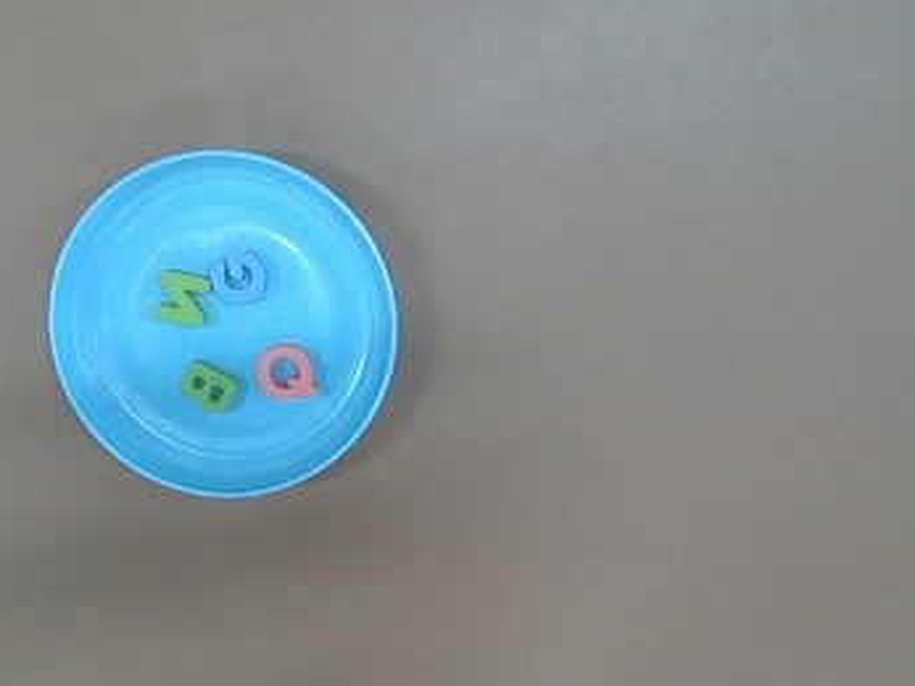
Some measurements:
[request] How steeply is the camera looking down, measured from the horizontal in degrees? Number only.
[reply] 81
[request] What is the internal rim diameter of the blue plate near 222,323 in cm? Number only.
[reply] 17.7
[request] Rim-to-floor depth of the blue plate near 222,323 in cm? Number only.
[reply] 2.0
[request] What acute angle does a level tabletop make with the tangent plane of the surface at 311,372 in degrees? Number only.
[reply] 7
